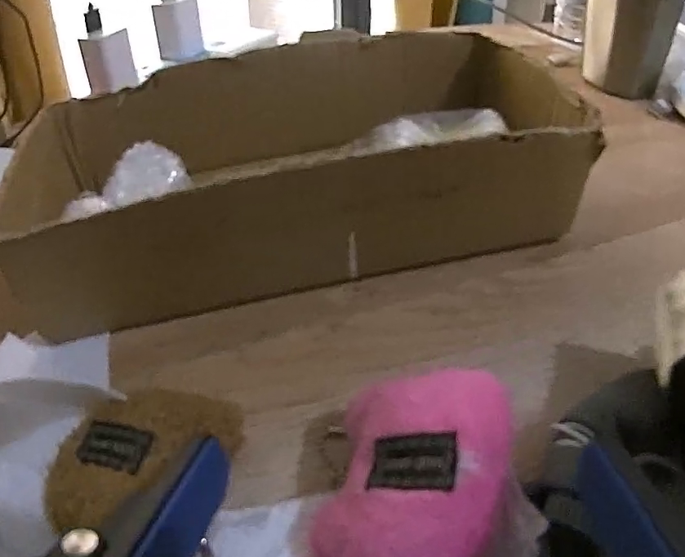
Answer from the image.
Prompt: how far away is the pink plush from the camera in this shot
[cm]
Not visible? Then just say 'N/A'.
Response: 11.0

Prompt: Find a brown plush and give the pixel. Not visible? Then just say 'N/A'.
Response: column 118, row 460

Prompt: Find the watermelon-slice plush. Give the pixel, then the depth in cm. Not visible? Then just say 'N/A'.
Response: N/A

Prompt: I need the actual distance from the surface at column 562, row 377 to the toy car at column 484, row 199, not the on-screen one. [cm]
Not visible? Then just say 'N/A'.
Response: N/A

